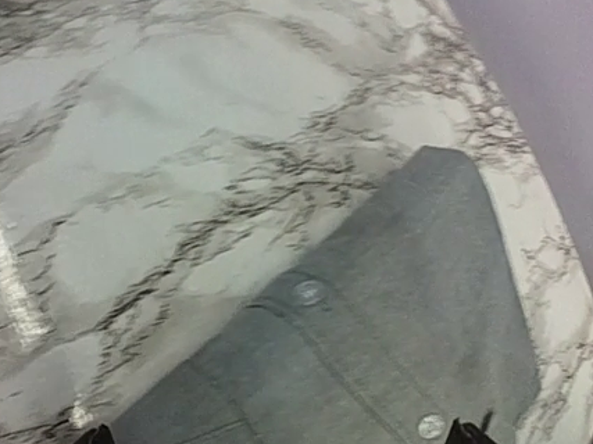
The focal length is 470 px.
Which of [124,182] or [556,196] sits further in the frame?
[556,196]

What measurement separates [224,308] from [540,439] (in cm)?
28.7

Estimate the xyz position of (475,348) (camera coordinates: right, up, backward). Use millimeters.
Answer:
(94, -67, -229)

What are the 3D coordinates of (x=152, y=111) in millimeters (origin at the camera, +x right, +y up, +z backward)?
(-76, 58, -235)

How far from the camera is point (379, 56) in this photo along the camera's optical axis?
0.342 m

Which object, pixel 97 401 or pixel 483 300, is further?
pixel 483 300

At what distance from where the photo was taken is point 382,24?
359 mm

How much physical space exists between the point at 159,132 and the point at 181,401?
0.137 metres

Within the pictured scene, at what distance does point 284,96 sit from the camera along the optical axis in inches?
11.10

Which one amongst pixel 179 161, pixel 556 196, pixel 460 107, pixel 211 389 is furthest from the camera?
pixel 556 196

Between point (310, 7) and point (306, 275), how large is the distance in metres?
0.215

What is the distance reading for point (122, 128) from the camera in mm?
224

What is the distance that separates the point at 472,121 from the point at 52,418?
374mm

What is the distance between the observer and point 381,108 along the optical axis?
32.4cm

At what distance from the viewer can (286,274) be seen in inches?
8.43

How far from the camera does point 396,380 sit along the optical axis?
0.196 m

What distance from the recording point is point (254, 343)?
7.20 inches

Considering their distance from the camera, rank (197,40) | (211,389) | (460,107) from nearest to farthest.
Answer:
(211,389) < (197,40) < (460,107)

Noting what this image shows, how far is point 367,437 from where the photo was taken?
18.5cm

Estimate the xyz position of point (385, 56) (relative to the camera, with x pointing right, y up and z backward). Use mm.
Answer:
(70, 129, -346)

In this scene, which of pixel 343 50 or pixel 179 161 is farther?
pixel 343 50

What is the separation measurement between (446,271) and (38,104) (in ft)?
0.738

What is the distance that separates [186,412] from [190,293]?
0.225 feet
